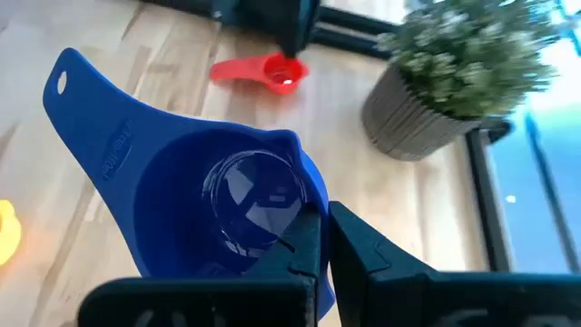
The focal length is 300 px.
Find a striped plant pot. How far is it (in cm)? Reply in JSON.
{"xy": [408, 131], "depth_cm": 36.9}
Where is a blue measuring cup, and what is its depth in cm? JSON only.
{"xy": [206, 184], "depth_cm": 12.9}
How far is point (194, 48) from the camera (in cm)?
43.5
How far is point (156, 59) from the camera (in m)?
0.41
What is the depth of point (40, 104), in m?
0.35
